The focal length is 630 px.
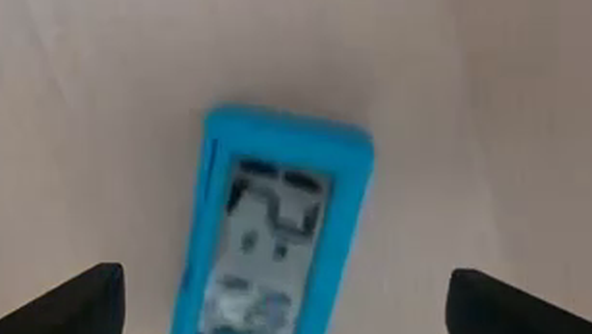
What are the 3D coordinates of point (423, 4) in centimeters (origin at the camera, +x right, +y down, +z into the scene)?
(2.6, -3.4, 13.5)

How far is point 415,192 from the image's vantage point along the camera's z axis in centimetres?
14.6

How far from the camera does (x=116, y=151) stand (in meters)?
0.143

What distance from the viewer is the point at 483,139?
0.143 metres

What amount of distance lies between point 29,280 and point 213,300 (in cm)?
5.1

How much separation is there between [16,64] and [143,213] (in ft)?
0.148

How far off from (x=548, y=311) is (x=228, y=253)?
0.226 ft

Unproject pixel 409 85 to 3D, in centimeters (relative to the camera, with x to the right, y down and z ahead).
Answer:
(2.4, -1.7, 13.9)

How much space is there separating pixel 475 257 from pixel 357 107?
4.6 cm

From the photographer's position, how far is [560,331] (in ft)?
0.270

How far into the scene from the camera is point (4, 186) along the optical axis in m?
0.146

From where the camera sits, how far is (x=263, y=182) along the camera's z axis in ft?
0.433

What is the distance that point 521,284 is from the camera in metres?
0.153

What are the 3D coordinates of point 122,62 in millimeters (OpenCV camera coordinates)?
(-39, -23, 137)

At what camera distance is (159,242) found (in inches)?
5.91

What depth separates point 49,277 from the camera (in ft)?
0.502

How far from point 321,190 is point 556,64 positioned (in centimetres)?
5.6

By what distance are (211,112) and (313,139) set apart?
26 millimetres
